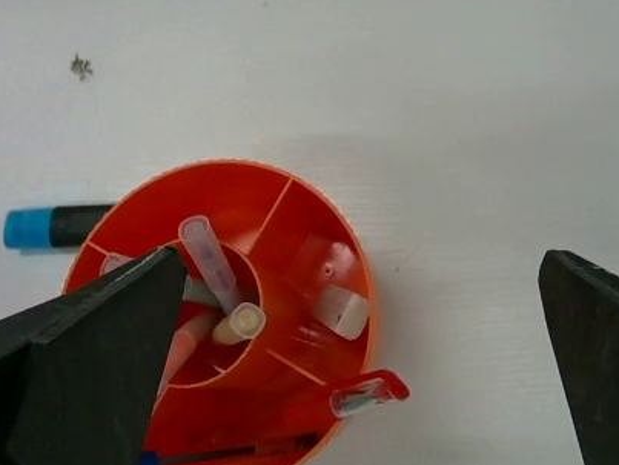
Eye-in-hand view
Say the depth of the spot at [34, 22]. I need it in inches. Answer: 17.9 inches.
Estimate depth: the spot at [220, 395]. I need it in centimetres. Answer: 29.4 centimetres.
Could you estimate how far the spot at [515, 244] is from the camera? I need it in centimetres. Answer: 34.8 centimetres.
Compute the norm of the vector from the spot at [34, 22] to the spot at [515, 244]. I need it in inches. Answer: 15.0 inches.
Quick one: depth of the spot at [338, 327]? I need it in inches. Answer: 11.0 inches.
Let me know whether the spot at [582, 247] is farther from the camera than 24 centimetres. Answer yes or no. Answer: Yes.
